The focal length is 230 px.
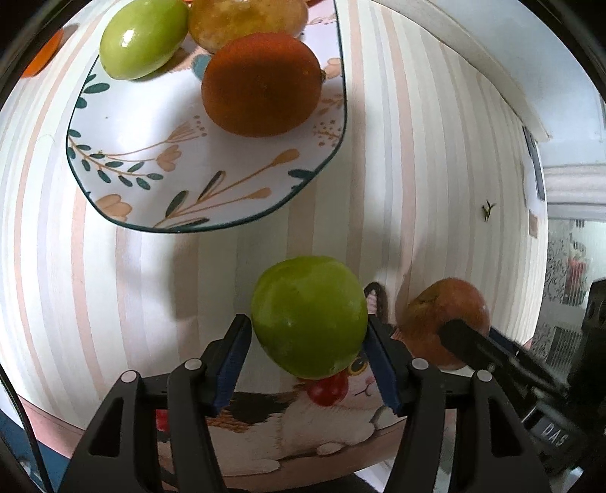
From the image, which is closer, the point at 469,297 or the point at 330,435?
the point at 469,297

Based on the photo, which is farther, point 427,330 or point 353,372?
point 353,372

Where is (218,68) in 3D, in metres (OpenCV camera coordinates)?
(-0.034, -0.074, 0.065)

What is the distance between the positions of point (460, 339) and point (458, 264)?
110 mm

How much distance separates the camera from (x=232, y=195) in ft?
0.33

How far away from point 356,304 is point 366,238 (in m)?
0.06

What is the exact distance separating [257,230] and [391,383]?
99 mm

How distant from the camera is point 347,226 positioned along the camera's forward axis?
0.14 meters

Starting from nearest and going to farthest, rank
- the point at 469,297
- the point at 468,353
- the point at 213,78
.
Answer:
the point at 213,78 < the point at 468,353 < the point at 469,297

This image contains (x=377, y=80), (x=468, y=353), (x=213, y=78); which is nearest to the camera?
(x=213, y=78)

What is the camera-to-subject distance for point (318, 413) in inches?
5.87

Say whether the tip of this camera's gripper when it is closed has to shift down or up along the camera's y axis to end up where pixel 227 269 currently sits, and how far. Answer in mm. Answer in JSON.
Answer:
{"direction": "up", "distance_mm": 28}

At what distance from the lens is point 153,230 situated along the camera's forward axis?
8.2 centimetres

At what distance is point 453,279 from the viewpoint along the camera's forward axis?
5.17 inches

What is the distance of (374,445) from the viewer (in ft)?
0.58

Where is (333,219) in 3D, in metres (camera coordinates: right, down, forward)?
(0.018, -0.022, 0.139)

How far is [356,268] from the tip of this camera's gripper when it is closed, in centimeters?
4.6

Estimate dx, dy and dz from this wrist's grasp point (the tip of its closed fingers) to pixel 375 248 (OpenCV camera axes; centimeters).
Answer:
(4.8, -4.0, 2.0)

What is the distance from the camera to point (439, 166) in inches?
6.54

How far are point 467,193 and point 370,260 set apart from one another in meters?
0.14

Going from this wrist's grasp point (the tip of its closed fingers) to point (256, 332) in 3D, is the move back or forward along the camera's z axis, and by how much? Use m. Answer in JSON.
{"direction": "back", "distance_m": 0.029}

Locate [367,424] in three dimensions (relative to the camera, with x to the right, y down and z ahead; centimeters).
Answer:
(5.8, 15.4, 16.7)

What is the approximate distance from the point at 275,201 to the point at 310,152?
0.109ft

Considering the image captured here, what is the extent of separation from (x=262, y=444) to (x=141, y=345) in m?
0.12

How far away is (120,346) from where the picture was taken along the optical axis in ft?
0.34

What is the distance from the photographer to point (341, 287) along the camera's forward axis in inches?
3.91

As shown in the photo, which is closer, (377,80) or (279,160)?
(279,160)
